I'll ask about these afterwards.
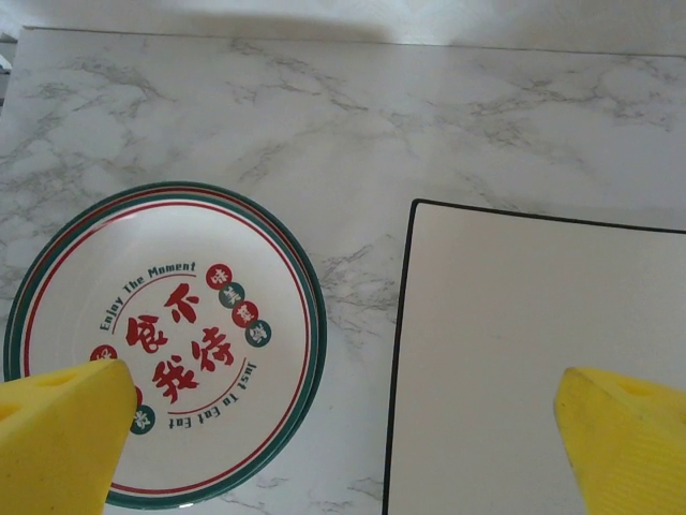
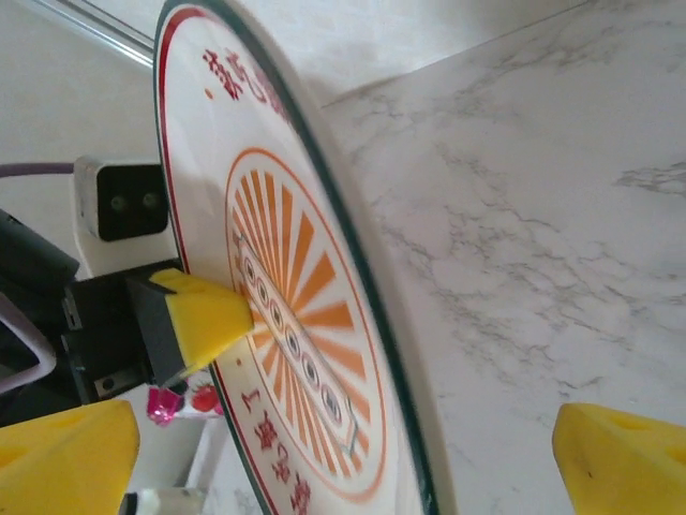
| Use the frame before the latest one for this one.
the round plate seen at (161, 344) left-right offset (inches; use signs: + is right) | -4.5 |
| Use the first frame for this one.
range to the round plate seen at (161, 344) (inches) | 10.2 |
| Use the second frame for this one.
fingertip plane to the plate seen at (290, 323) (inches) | 2.0 |
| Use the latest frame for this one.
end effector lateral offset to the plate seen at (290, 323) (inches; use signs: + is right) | -0.7 |
